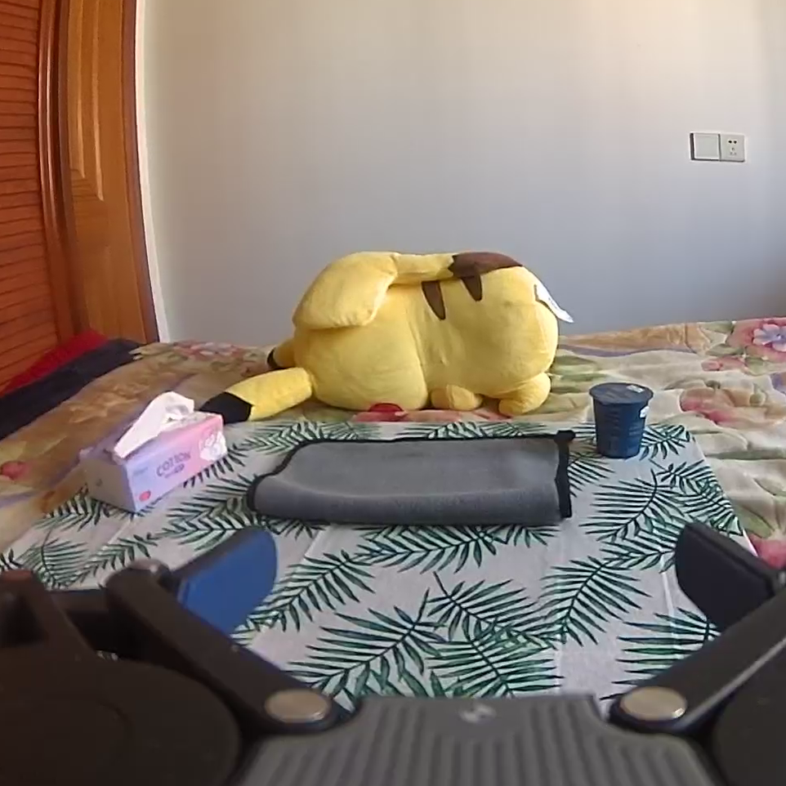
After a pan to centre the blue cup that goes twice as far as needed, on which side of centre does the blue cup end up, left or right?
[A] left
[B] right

[A]

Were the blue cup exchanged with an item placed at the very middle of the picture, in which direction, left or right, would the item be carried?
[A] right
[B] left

[A]

